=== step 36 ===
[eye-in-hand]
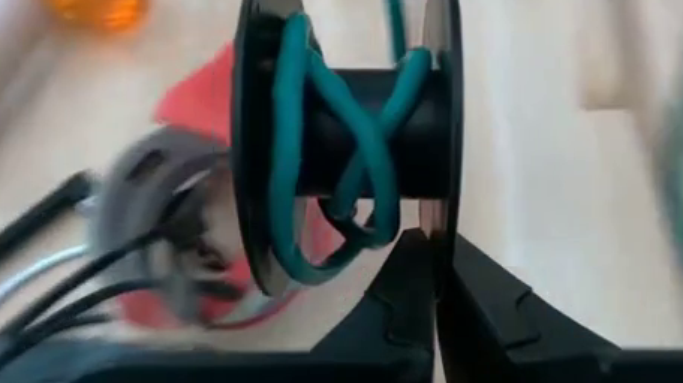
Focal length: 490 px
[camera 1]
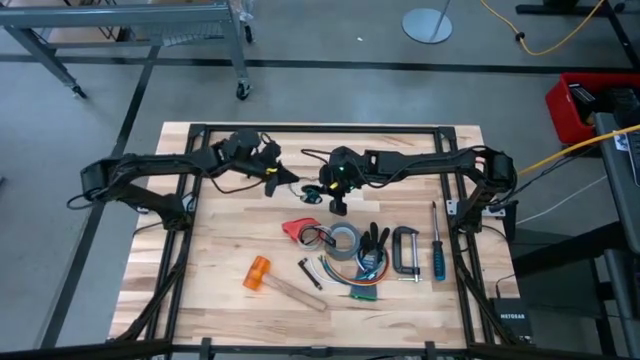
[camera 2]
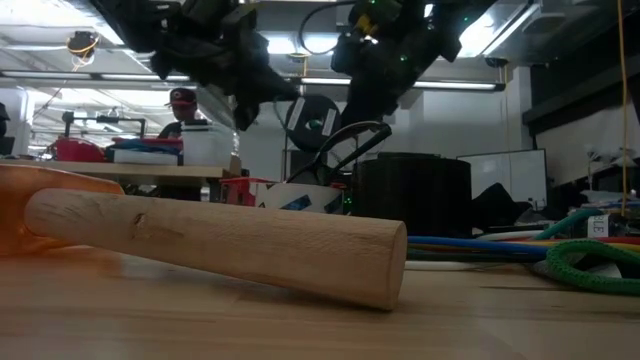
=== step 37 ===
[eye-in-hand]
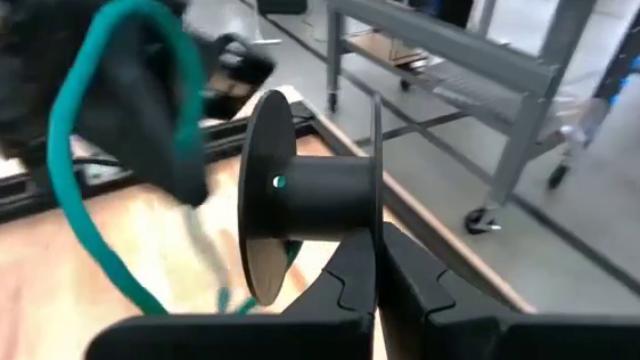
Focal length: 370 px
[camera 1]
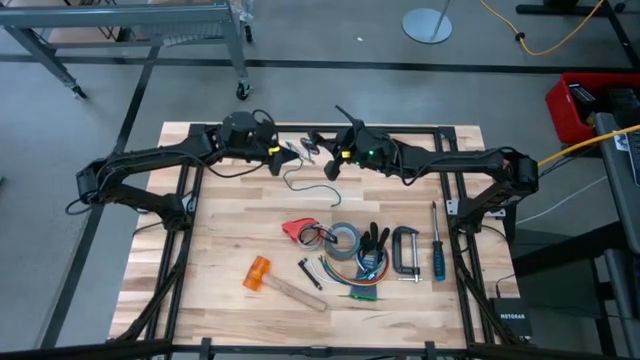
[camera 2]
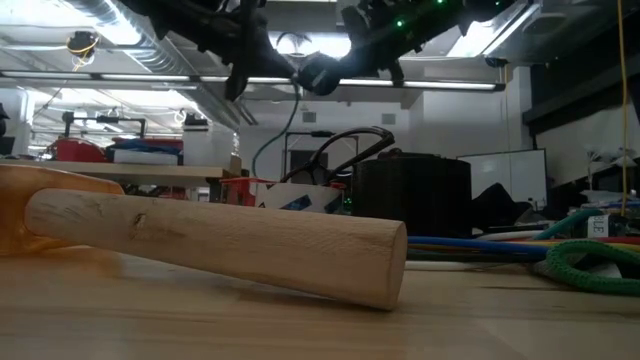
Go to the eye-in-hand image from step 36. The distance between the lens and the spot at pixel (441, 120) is 3.7 inches.
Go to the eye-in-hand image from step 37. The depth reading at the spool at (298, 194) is 4.7 inches.
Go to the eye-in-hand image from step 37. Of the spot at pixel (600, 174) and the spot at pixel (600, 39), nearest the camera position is the spot at pixel (600, 174).
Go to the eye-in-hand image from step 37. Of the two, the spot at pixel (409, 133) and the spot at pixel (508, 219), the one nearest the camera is the spot at pixel (508, 219).
